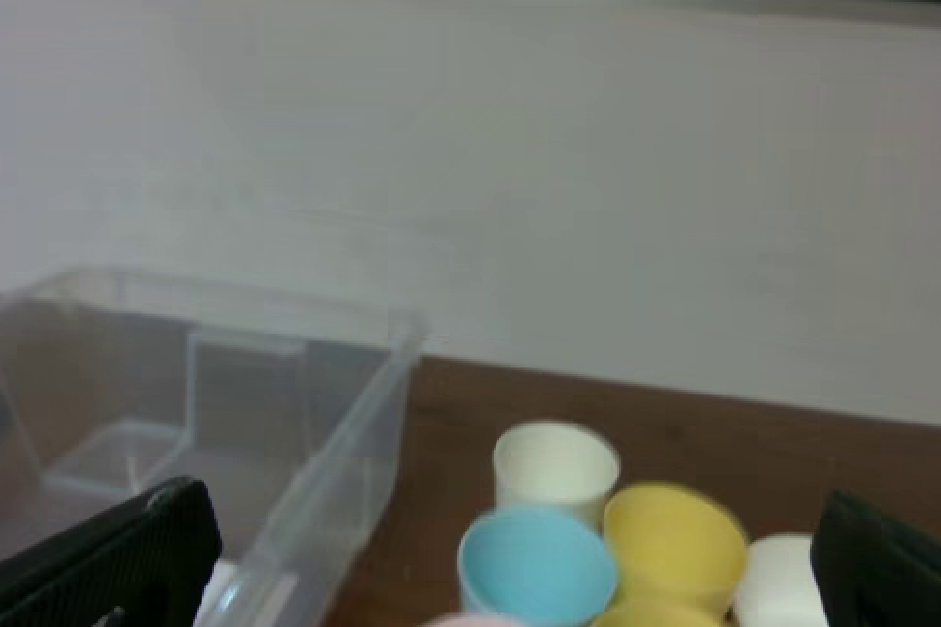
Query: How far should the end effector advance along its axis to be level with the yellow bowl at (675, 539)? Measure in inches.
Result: 8.0 inches
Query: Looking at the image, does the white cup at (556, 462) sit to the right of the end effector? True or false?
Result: true
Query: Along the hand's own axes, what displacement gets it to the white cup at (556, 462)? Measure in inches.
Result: 1.2 inches right; 7.6 inches down; 10.3 inches forward
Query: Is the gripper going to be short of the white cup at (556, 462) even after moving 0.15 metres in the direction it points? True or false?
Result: true
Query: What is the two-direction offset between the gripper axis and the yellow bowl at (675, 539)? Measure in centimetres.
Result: 9.8 centimetres right; 20.2 centimetres down
